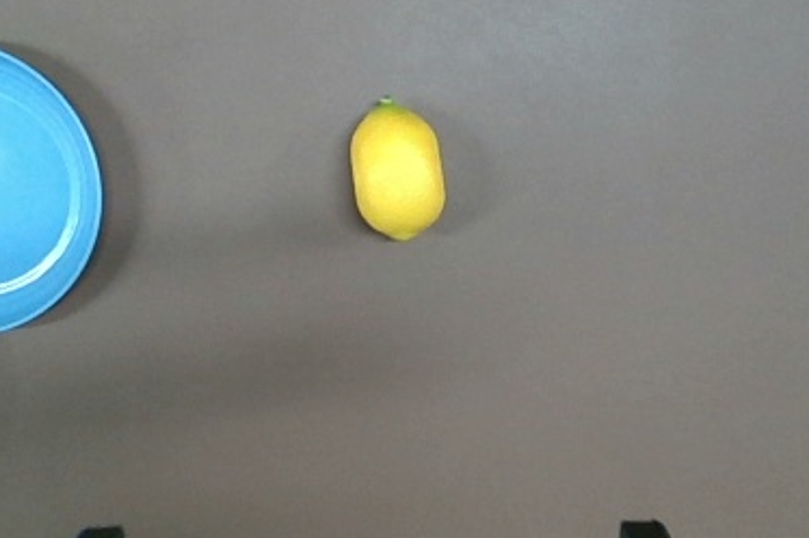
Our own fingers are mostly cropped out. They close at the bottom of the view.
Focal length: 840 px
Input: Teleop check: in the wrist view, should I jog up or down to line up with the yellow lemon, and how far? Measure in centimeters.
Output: up by 5
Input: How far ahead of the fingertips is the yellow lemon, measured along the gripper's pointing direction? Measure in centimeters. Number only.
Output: 37
